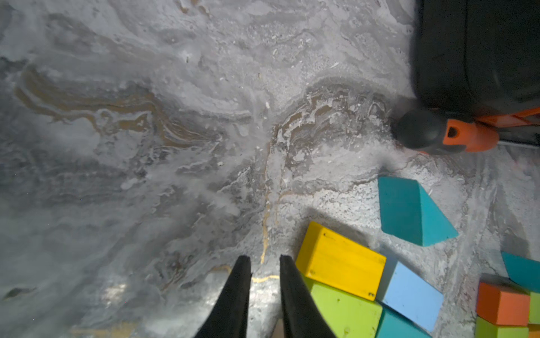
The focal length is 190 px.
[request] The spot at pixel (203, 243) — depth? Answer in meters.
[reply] 0.105m
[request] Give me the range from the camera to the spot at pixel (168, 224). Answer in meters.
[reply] 0.100m
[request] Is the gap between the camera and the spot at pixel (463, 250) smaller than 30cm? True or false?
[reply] True
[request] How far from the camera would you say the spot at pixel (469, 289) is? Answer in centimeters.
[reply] 18.4cm
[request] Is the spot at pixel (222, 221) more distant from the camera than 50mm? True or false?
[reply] True
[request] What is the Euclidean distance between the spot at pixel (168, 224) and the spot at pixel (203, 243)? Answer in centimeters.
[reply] 2.1cm
